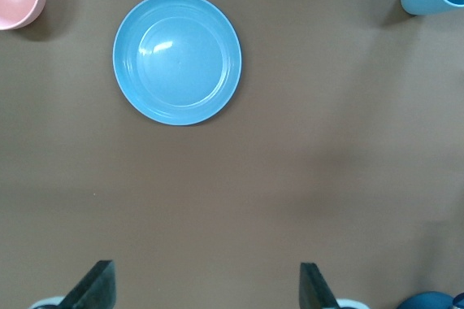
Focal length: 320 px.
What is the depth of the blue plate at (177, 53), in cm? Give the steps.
True span ~ 19.9 cm
Opposite edges: (113, 58), (240, 58)
Span in pixels = 240 - 113 = 127 px
Distance = focal length * true span / span in pixels = 320 * 19.9 / 127 = 50.1 cm
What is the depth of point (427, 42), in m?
0.511
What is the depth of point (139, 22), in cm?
48.4
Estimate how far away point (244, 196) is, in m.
0.562
